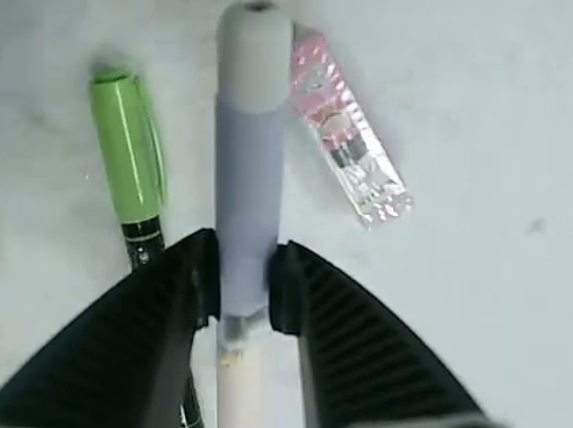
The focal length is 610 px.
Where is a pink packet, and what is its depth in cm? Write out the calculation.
Location: (324, 103)
Edge pixels: (315, 139), (364, 113)
Size in pixels = √((364 - 315)² + (139 - 113)²) = 55 px
Physical size ≈ 1.7 cm
Distance = focal length · physical size / size in pixels = 610 · 1.7 / 55 = 18.9 cm
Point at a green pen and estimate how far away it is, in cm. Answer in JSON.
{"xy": [119, 97], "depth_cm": 15.9}
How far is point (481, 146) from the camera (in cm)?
19.3
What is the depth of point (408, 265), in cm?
20.3
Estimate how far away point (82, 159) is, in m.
0.173
